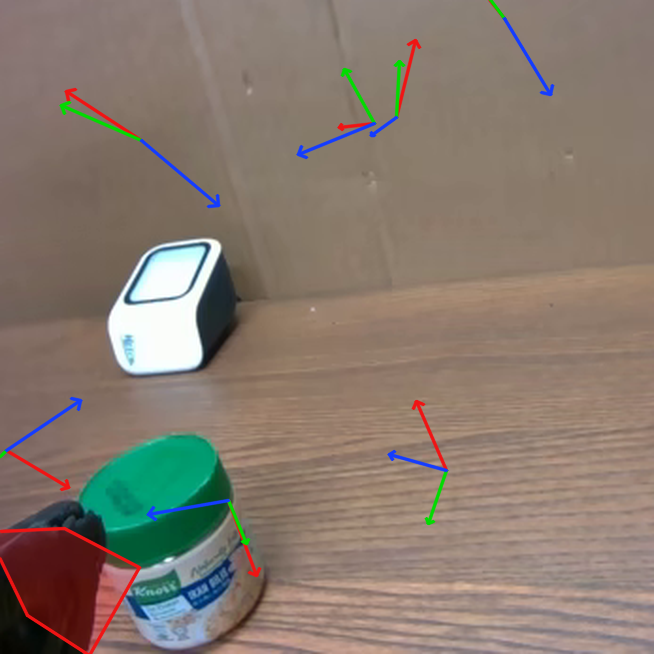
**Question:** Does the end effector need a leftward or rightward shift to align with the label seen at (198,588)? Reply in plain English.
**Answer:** Left, no doubt.

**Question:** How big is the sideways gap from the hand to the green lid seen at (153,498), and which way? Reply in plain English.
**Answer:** Something like 4.7 inches to the left.

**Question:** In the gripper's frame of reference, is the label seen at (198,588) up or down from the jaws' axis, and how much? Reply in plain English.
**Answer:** Looks like 6.4 inches down.

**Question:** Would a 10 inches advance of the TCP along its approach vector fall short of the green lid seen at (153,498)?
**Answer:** Nope.

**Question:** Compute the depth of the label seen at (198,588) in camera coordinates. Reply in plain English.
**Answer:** Roughly 11.1 inches.

